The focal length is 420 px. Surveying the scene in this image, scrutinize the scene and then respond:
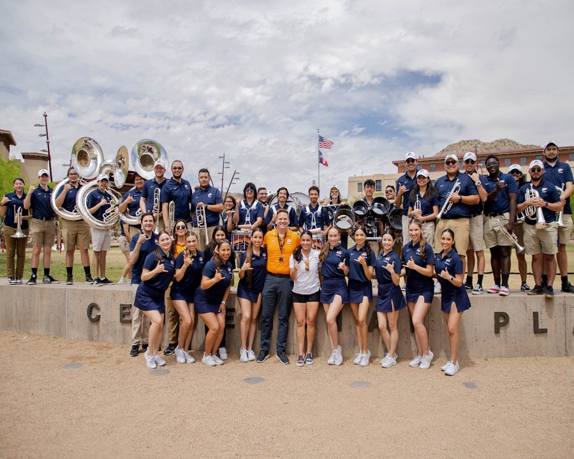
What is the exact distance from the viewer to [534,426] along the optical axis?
428cm

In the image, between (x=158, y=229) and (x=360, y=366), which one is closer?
(x=360, y=366)

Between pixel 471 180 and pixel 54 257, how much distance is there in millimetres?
19972

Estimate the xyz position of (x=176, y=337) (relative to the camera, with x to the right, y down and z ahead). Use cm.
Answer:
(-181, 177, 695)

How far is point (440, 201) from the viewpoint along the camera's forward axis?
22.9 ft

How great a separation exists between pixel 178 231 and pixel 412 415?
4077 millimetres

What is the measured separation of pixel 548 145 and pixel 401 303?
360cm

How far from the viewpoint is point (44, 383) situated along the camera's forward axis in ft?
18.2

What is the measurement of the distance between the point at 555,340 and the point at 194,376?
5526 mm

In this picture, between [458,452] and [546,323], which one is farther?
[546,323]

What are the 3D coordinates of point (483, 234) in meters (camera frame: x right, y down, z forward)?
(3.30, 0.08, 7.12)

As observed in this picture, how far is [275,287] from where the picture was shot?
6410 mm

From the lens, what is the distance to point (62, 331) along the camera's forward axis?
7.87 m

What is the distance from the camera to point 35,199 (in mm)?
8328

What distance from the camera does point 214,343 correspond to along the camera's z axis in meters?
6.39

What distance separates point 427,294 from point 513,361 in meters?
1.81

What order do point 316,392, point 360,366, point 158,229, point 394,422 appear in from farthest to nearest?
point 158,229
point 360,366
point 316,392
point 394,422

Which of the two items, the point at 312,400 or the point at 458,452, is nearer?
the point at 458,452

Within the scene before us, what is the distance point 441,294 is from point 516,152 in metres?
70.0

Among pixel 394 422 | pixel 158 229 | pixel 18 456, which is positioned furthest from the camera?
pixel 158 229

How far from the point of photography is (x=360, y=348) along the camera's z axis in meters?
6.32

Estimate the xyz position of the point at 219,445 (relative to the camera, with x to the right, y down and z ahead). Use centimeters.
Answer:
(-62, 199, 390)

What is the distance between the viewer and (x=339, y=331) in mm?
6719
